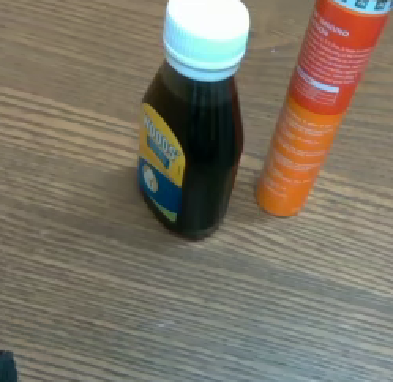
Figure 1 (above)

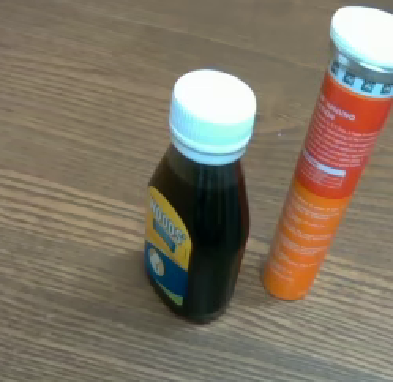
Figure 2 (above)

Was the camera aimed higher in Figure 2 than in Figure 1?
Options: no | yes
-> yes
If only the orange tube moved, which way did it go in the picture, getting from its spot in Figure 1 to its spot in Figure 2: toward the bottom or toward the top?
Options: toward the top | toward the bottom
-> toward the bottom
